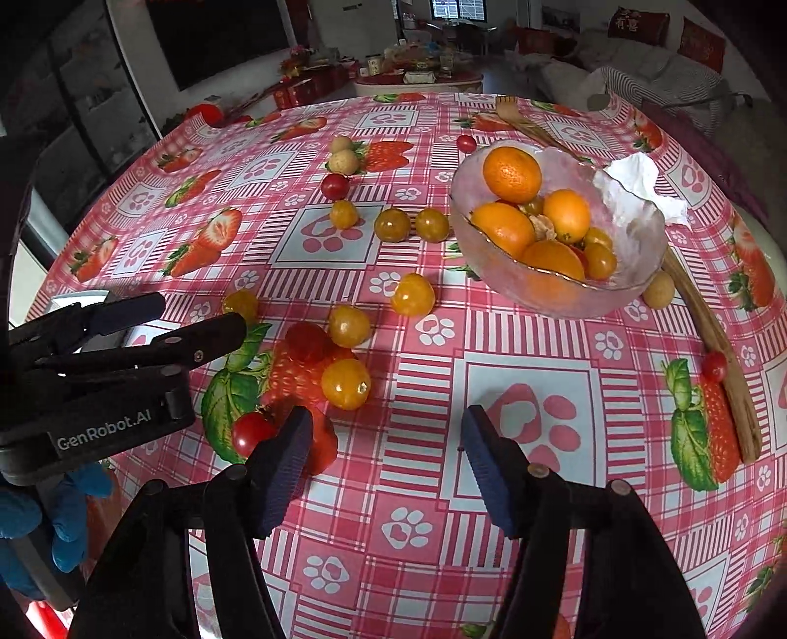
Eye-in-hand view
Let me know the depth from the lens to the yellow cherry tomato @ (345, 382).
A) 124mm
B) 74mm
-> A
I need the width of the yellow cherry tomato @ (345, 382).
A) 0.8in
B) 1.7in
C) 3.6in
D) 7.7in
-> A
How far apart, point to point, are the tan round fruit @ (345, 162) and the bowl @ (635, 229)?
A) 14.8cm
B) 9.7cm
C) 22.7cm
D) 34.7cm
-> C
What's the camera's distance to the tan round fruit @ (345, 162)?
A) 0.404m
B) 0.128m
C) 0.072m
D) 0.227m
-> D
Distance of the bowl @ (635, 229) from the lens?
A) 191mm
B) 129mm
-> B
